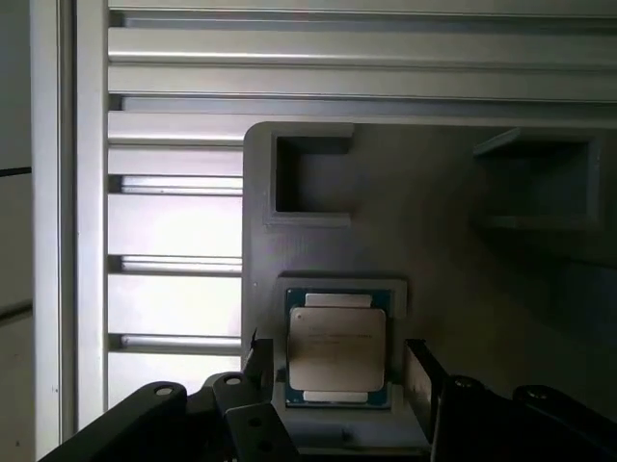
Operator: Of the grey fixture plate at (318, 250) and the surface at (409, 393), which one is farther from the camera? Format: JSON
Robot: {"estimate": "grey fixture plate at (318, 250)"}
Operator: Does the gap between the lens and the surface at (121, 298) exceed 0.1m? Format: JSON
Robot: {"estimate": true}
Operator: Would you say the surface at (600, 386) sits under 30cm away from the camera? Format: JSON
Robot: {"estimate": true}
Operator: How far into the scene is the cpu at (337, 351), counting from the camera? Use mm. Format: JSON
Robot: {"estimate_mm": 166}
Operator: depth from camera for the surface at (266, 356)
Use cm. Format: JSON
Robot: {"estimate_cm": 13.6}
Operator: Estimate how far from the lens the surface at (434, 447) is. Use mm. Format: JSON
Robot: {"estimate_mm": 107}
